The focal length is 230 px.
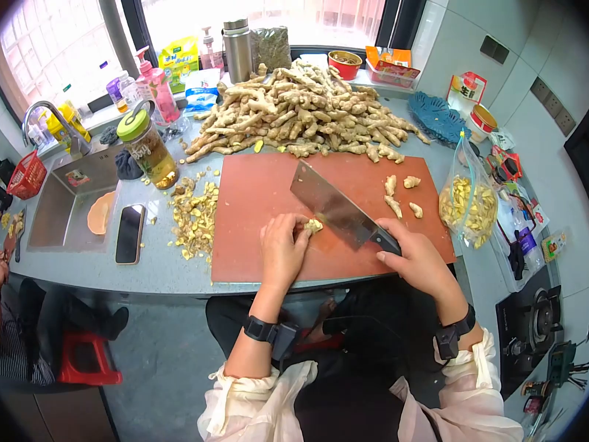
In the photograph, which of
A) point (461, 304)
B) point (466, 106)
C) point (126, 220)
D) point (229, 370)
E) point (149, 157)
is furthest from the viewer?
point (466, 106)

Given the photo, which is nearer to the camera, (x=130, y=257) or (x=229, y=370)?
(x=229, y=370)

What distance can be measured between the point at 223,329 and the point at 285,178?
0.469m

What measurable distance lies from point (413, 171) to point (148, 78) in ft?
2.512

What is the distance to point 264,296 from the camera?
0.355m

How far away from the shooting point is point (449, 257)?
16.77 inches

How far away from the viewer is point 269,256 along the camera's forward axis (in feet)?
1.217

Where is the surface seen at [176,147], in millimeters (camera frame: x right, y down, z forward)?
(-333, -206, 554)

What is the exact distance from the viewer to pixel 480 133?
1.894ft

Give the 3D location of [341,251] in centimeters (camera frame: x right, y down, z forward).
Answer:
(9.1, 5.9, 43.1)

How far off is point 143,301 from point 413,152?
149.4cm

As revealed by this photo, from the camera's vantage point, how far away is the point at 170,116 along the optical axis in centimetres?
56.7

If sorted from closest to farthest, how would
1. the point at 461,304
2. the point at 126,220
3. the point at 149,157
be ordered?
the point at 461,304 → the point at 149,157 → the point at 126,220

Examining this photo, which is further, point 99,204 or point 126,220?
point 99,204

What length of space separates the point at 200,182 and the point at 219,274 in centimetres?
22.7

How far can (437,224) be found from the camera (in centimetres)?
45.7

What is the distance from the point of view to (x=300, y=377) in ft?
1.109

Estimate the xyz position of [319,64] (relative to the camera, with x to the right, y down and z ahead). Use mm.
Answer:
(84, -516, 611)

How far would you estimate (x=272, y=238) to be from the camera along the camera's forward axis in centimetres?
37.4

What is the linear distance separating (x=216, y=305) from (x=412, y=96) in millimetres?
966

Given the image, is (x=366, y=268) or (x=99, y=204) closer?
(x=366, y=268)

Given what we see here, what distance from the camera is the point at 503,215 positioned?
463 millimetres

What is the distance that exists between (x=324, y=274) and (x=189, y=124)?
0.559 metres
